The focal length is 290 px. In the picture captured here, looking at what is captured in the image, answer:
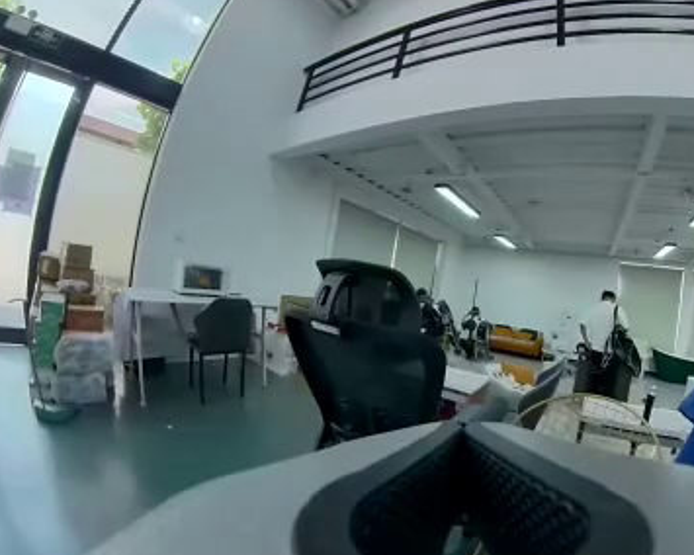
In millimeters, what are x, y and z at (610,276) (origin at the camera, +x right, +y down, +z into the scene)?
(4255, -35, 3561)

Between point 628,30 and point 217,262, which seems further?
point 217,262

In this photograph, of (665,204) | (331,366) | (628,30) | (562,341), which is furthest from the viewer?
(562,341)

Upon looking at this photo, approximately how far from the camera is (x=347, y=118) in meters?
2.694

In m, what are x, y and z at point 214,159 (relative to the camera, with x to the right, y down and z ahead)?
(-1.458, -1.223, 3.146)

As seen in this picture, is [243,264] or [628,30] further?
[243,264]

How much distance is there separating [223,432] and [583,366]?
3.857 m

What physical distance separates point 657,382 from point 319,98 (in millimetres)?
6953

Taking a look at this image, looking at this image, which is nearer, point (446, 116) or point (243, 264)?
point (446, 116)

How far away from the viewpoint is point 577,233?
3.759m

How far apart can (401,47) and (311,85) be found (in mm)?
1400

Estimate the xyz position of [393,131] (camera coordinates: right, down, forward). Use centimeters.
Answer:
(34.4, -125.5, 240.4)

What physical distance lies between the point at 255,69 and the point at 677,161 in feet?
14.925

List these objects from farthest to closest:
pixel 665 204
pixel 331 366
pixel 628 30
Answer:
pixel 665 204 → pixel 628 30 → pixel 331 366

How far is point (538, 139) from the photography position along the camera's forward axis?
2142 mm

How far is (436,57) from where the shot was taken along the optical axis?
7.154 ft

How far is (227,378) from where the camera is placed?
2.837 meters

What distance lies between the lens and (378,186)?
4.723m

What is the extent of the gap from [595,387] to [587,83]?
135.18 inches

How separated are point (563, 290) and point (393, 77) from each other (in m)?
4.239

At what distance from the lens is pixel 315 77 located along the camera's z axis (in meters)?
3.503

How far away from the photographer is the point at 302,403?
8.327ft

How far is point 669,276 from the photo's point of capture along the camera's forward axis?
2.943m
